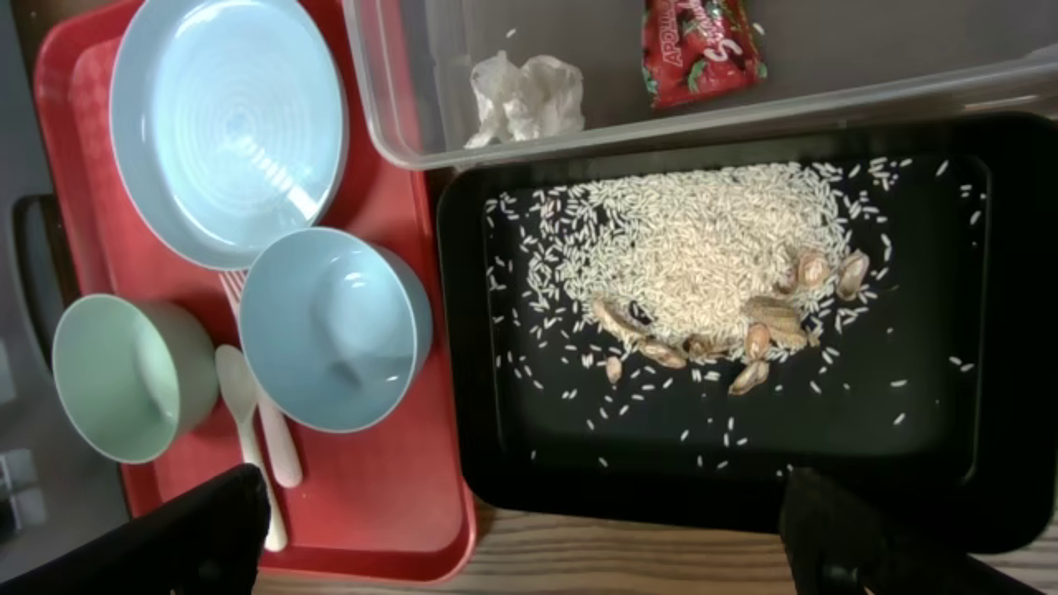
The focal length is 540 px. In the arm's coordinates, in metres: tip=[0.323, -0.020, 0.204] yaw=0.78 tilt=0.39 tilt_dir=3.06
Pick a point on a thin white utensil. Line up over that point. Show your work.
Thin white utensil: at (288, 471)
Spot straight below the gripper: (624, 309)
Error right in the picture ≈ -0.232 m
Error up in the picture ≈ -0.128 m
Picture right, in the arm's axes = (cos(yaw), sin(yaw)) = (cos(0.78), sin(0.78)) = (0.711, 0.703)
Picture up, in the arm's axes = (-sin(yaw), cos(yaw)) = (-0.703, 0.711)
Move = error right × picture right + error up × picture up = -0.232 × (0.711, 0.703) + (-0.128) × (-0.703, 0.711) = (-0.075, -0.254) m
New position = tip + move = (0.323, -0.020) + (-0.075, -0.254) = (0.248, -0.274) m
Length of the move = √((-0.075)² + (-0.254)²) = 0.265 m
Lined up already (within 0.02 m)? 0.265 ≥ 0.02, so no
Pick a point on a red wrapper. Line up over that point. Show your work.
Red wrapper: at (703, 63)
Spot straight below the gripper: (624, 309)
Error right in the picture ≈ 0.035 m
Error up in the picture ≈ 0.124 m
Picture right, in the arm's axes = (cos(yaw), sin(yaw)) = (cos(0.78), sin(0.78)) = (0.711, 0.703)
Picture up, in the arm's axes = (-sin(yaw), cos(yaw)) = (-0.703, 0.711)
Move = error right × picture right + error up × picture up = 0.035 × (0.711, 0.703) + 0.124 × (-0.703, 0.711) = (-0.062, 0.113) m
New position = tip + move = (0.323, -0.020) + (-0.062, 0.113) = (0.261, 0.093) m
Length of the move = √((-0.062)² + 0.113²) = 0.129 m
Lined up already (within 0.02 m)? 0.129 ≥ 0.02, so no
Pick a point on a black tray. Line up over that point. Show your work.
Black tray: at (956, 471)
Spot straight below the gripper: (624, 309)
Error right in the picture ≈ 0.164 m
Error up in the picture ≈ -0.074 m
Picture right, in the arm's axes = (cos(yaw), sin(yaw)) = (cos(0.78), sin(0.78)) = (0.711, 0.703)
Picture up, in the arm's axes = (-sin(yaw), cos(yaw)) = (-0.703, 0.711)
Move = error right × picture right + error up × picture up = 0.164 × (0.711, 0.703) + (-0.074) × (-0.703, 0.711) = (0.169, 0.063) m
New position = tip + move = (0.323, -0.020) + (0.169, 0.063) = (0.492, 0.043) m
Length of the move = √(0.169² + 0.063²) = 0.180 m
Lined up already (within 0.02 m)? 0.180 ≥ 0.02, so no
